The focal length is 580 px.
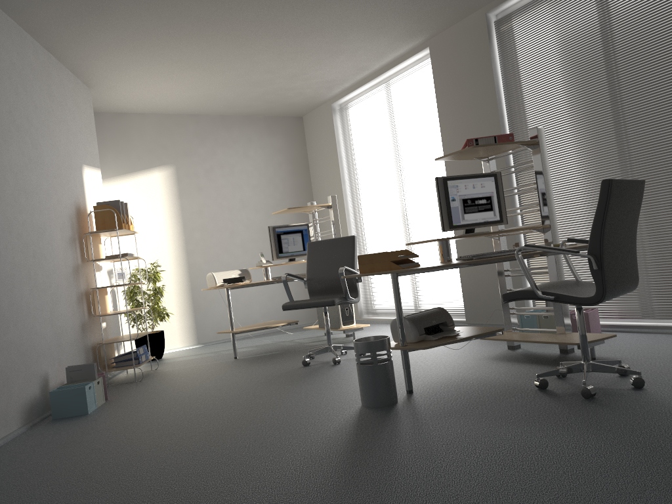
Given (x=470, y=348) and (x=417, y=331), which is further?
(x=470, y=348)

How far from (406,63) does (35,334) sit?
4.62m

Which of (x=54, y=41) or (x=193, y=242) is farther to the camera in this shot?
(x=193, y=242)

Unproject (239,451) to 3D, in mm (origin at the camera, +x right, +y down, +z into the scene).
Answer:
(-455, 937, 2738)

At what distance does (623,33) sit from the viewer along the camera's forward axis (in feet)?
14.3

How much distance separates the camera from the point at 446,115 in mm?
5939

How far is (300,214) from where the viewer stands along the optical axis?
8288mm

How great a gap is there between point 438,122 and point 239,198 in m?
2.92

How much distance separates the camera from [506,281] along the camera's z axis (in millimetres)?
4376

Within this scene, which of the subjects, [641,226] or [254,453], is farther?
[641,226]

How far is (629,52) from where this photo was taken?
4.33 metres

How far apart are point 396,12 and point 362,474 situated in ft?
14.1

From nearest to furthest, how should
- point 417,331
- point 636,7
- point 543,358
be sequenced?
1. point 417,331
2. point 543,358
3. point 636,7

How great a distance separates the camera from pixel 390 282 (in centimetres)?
736

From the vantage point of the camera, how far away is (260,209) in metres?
7.98

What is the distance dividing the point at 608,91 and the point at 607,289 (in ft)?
7.78

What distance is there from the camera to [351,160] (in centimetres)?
761

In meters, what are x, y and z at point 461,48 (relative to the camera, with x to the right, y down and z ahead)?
(1.22, -1.99, 5.68)

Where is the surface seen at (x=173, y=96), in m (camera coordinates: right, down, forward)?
(-1.89, -1.81, 6.77)

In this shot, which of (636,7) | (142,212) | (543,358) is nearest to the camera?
(543,358)

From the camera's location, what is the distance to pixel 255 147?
316 inches

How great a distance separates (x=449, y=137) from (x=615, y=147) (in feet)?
5.82

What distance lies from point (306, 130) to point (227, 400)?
5.29 metres
